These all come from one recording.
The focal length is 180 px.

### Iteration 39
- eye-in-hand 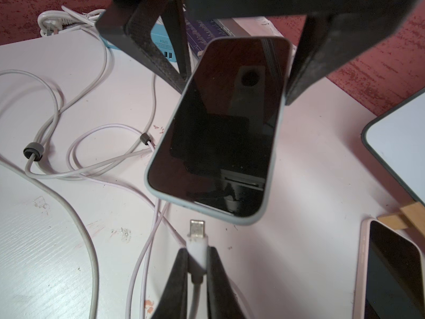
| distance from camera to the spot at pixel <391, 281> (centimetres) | 25.1 |
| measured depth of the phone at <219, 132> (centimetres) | 11.5 |

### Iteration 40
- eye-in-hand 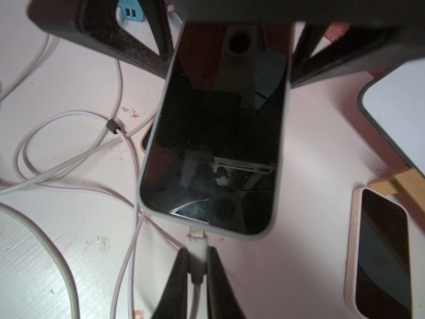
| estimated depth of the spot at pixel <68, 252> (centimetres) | 16.9 |

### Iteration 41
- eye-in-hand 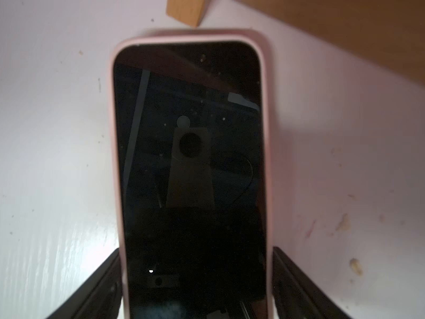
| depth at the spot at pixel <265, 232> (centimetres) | 9.4 |
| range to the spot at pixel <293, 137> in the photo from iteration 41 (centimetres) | 10.3 |
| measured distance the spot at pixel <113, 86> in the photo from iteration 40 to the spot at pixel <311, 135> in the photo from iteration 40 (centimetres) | 31.0 |
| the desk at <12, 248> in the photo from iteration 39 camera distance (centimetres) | 17.5 |
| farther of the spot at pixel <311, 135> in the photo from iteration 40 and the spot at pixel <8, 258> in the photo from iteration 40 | spot at pixel <311, 135> in the photo from iteration 40 |
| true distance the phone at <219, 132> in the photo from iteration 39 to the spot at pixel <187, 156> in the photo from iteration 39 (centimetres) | 2.5 |
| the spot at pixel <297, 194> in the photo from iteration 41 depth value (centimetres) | 10.5 |
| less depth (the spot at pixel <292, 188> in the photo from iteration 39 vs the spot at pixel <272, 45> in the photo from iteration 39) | spot at pixel <272, 45> in the photo from iteration 39 |
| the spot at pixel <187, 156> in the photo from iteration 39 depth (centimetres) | 11.0 |
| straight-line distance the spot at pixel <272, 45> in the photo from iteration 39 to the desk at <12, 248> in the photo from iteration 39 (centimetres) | 32.2 |
